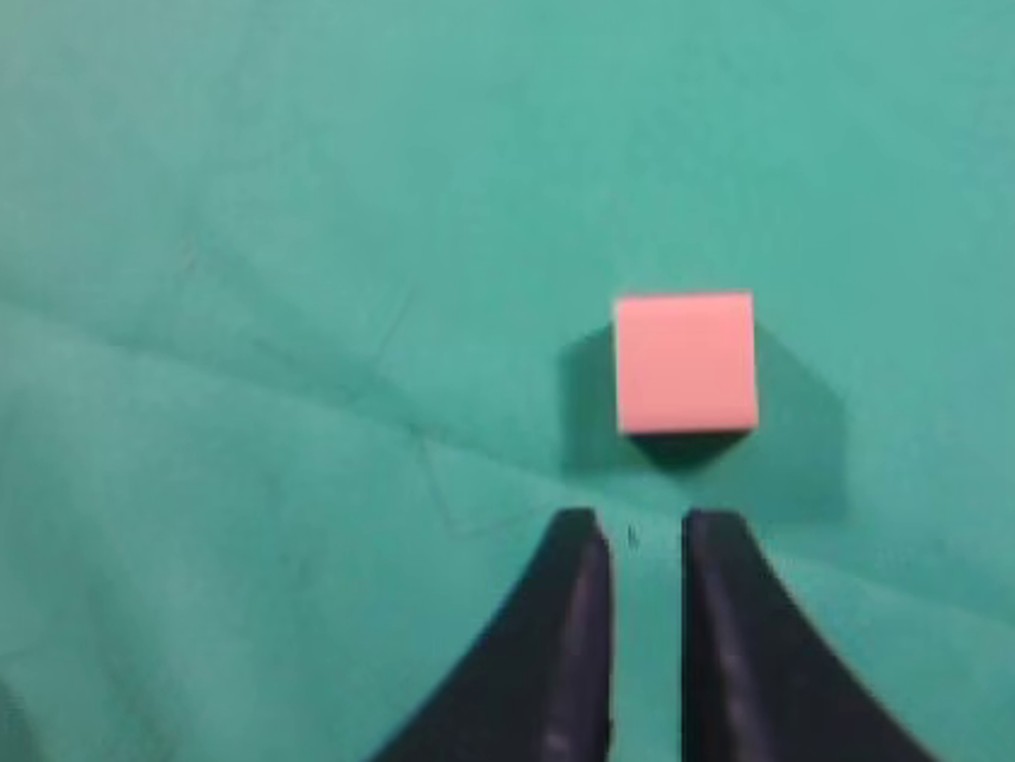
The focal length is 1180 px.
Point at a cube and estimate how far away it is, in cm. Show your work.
Position in the image: (682, 344)
Opposite edges: (618, 365), (756, 361)
Span in the image = sqrt((756 - 618)^2 + (365 - 361)^2) = 138 px
Physical span: about 3.0 cm
Depth = focal length * physical span / span in the image = 1180 * 3.0 / 138 = 25.7 cm
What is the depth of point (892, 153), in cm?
29.7
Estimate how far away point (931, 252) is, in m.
0.29
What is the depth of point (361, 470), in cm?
29.2
